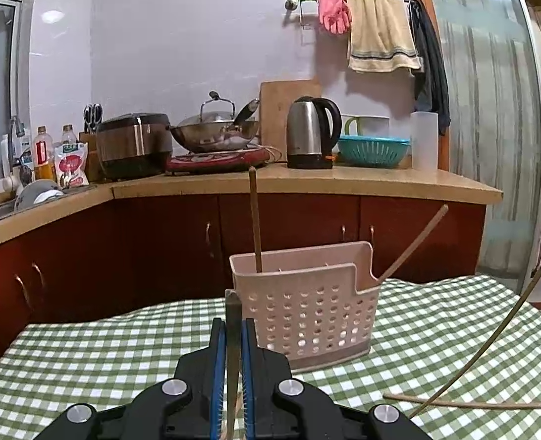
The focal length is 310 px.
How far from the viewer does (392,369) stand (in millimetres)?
347

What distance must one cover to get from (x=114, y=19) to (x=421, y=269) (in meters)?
1.817

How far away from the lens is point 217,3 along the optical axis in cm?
116.0

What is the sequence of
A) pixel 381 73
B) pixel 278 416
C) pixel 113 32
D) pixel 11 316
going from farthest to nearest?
pixel 113 32 → pixel 381 73 → pixel 11 316 → pixel 278 416

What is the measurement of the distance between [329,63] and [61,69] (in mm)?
1283

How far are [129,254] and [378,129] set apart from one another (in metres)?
0.952

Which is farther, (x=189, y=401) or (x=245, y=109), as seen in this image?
(x=245, y=109)

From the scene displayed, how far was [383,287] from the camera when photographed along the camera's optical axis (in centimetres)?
58.1

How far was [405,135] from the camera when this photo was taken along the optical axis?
117.3 cm

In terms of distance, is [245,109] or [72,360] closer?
[72,360]

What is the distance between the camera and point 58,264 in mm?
630

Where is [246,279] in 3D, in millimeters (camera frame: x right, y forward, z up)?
(-24, 312, -61)

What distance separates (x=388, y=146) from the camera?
93.9 cm

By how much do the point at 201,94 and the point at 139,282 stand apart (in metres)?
0.873

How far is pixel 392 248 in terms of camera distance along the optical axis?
75.0cm

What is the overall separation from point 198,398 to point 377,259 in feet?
2.492

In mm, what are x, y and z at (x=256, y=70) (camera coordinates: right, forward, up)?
(-45, 1226, 657)

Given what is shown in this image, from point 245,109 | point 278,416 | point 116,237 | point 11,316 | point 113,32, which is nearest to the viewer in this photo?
point 278,416

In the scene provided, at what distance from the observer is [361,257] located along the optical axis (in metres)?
0.398

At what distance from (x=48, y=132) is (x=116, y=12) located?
0.839m

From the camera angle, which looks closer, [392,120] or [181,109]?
[392,120]

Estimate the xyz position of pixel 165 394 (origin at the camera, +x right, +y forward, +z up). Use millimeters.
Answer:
(-26, 65, -44)

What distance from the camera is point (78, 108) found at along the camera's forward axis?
50.87 inches
